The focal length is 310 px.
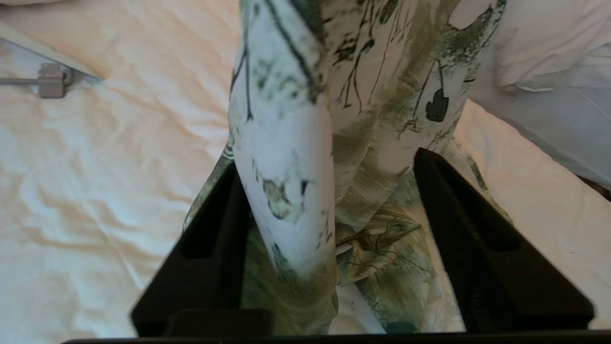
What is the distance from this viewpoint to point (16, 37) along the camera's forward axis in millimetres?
414

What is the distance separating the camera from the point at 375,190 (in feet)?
0.80

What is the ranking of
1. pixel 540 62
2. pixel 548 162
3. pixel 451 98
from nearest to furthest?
pixel 451 98 < pixel 548 162 < pixel 540 62

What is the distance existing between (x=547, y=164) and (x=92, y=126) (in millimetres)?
648

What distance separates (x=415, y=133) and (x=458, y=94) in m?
0.03

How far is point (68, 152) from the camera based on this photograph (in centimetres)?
37.2

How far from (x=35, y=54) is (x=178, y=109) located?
0.23m

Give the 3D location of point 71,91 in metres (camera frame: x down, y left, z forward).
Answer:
(-0.122, 0.329, 0.431)

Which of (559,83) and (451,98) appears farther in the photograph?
(559,83)

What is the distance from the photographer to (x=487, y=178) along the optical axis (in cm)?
42.3

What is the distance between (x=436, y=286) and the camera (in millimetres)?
311

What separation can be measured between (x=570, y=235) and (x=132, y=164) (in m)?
0.55

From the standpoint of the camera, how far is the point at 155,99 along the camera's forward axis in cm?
44.0

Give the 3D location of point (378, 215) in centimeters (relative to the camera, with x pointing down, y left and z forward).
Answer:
(4.1, -7.7, 32.5)

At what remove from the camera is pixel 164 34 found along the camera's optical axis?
529 millimetres

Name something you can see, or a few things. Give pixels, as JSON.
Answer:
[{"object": "shirt", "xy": [286, 144]}]

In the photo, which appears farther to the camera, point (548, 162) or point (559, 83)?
point (559, 83)

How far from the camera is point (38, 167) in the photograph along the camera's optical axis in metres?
0.35
